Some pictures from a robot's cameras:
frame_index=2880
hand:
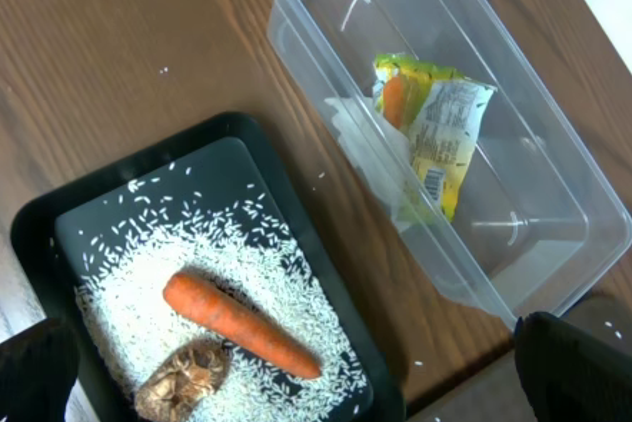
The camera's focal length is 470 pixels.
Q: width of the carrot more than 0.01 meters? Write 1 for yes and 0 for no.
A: 1
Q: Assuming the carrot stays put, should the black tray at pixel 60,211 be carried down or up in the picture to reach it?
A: down
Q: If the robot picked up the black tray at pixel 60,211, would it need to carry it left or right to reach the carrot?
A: right
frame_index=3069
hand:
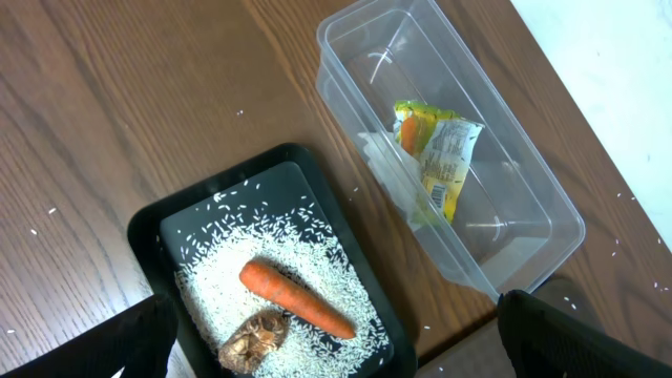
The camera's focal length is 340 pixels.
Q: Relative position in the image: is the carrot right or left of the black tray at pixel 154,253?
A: right
